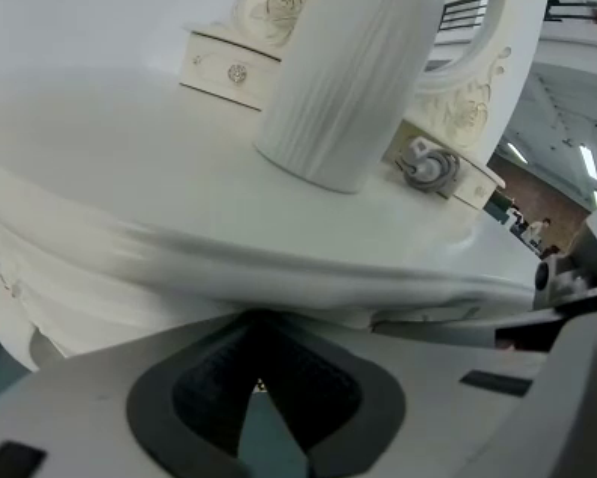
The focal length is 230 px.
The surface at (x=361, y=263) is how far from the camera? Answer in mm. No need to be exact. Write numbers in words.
One hundred eight millimetres

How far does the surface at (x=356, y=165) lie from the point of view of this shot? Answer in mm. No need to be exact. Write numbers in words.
One hundred thirty-one millimetres

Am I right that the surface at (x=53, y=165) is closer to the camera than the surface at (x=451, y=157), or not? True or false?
True

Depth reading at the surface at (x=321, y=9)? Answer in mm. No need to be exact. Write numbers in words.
Eighty-four millimetres

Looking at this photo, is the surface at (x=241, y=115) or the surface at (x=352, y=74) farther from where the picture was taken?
The surface at (x=241, y=115)

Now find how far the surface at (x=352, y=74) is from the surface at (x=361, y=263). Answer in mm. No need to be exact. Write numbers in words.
Ninety-one millimetres

